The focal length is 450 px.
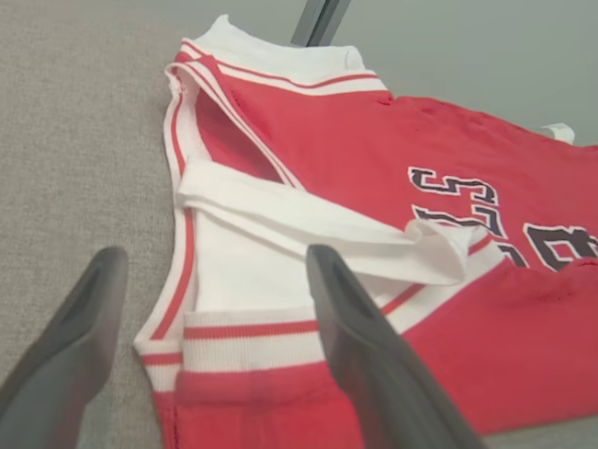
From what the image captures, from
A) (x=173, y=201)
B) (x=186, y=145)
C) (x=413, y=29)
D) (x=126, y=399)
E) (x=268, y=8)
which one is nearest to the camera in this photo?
(x=126, y=399)

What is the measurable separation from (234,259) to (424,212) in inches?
4.91

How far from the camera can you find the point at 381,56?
774 mm

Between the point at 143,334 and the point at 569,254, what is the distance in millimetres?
249

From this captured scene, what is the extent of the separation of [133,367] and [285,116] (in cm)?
17.1

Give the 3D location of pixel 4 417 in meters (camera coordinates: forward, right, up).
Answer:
(0.060, -0.043, -0.029)

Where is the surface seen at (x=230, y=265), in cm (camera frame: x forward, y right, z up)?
(16.3, -2.5, -1.5)

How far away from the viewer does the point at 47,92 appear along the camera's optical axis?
20.3cm

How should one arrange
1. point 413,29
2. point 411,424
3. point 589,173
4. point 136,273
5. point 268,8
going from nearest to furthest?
point 411,424, point 136,273, point 589,173, point 268,8, point 413,29

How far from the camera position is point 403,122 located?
0.317 m

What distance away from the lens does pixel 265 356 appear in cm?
13.8

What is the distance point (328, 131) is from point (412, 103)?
9.5 cm

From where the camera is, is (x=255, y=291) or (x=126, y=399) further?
(x=255, y=291)

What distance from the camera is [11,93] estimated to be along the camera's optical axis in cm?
19.2

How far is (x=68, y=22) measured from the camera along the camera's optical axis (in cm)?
26.7

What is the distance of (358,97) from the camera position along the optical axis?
1.023 feet

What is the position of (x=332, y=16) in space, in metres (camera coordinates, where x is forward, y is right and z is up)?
(0.704, 0.050, 0.319)

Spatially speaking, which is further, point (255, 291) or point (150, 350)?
point (255, 291)

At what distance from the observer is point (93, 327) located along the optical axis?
0.079 meters

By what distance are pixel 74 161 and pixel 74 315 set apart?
12.0 centimetres

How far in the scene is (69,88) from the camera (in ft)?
0.693

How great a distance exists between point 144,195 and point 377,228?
9.6cm

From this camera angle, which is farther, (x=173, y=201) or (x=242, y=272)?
(x=173, y=201)
